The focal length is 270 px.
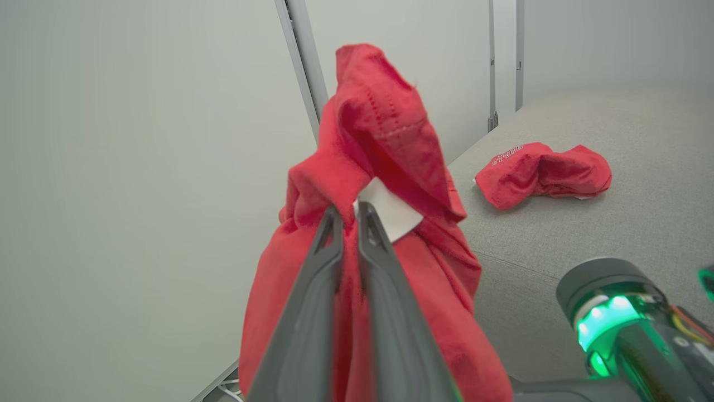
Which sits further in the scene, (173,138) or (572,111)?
(572,111)

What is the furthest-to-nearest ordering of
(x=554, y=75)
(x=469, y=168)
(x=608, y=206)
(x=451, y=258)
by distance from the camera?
(x=554, y=75), (x=469, y=168), (x=608, y=206), (x=451, y=258)

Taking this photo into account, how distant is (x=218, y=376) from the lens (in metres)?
0.68

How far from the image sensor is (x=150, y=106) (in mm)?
455

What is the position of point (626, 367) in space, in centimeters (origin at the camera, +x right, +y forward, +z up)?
(9.8, 9.2, -6.4)

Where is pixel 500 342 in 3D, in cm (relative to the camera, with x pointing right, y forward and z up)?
(22.7, 42.2, -23.9)

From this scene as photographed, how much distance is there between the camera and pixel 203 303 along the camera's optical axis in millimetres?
578

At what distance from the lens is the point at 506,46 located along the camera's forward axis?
1359mm

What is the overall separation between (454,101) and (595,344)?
122.5cm

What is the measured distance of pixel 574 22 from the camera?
111.5cm

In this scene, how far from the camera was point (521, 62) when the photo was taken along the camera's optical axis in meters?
1.37

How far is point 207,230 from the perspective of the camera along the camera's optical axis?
0.56 metres

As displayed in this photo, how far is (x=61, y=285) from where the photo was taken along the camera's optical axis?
40.6cm

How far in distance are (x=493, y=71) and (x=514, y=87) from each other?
0.14 metres

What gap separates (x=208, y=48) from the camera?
501 mm

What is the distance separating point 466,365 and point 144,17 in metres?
0.62

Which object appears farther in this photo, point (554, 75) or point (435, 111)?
point (554, 75)

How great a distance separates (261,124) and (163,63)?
0.672 feet

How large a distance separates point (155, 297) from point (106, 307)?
75mm

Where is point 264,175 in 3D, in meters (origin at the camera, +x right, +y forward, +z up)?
(-0.214, 0.627, 0.038)

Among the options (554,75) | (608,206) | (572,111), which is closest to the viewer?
(608,206)

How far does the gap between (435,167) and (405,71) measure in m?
0.92

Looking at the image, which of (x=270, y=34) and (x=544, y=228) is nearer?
(x=544, y=228)
